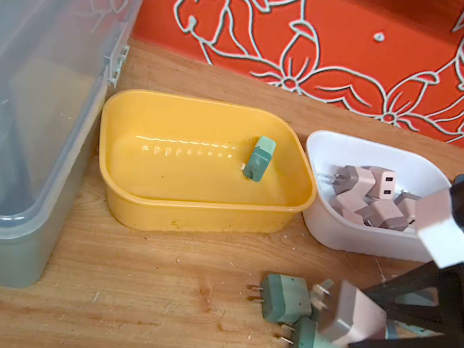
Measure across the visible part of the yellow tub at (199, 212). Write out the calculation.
True size ≈ 16.7 cm
Opposite edges: (205, 232), (209, 100)
Size in the image = √((209 - 205)² + (232 - 100)²) = 132 px
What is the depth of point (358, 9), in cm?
58.9
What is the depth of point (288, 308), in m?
0.349
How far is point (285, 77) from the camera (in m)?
0.673
